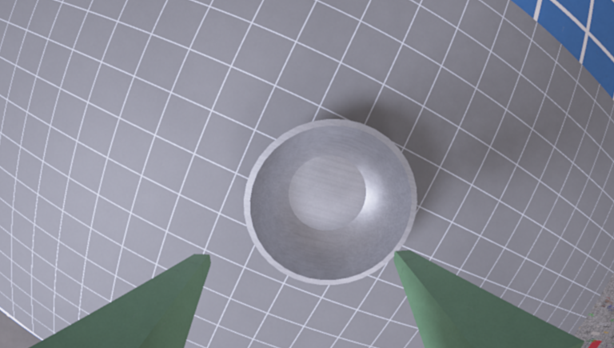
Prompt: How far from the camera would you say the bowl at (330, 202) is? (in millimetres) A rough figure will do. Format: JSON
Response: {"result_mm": 183}

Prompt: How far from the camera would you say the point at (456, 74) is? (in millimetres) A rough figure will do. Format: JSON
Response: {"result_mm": 173}

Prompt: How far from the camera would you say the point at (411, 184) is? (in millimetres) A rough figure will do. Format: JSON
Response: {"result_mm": 155}

